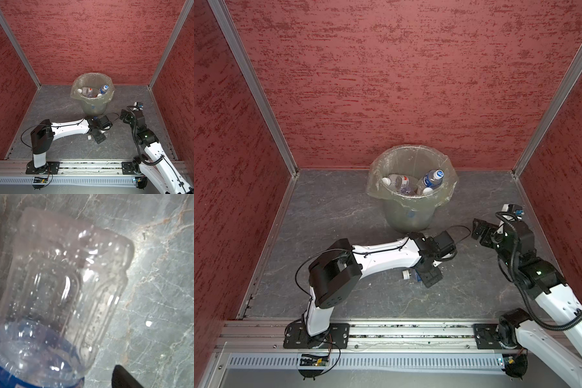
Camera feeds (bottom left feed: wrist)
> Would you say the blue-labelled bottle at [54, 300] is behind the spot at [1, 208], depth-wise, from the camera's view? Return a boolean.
true
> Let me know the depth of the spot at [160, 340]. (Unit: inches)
6 in
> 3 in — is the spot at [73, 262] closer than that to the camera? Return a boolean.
false
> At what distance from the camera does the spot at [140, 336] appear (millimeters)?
157 mm
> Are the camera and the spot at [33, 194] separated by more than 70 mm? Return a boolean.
true
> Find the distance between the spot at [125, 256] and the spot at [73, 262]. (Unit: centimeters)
4 cm
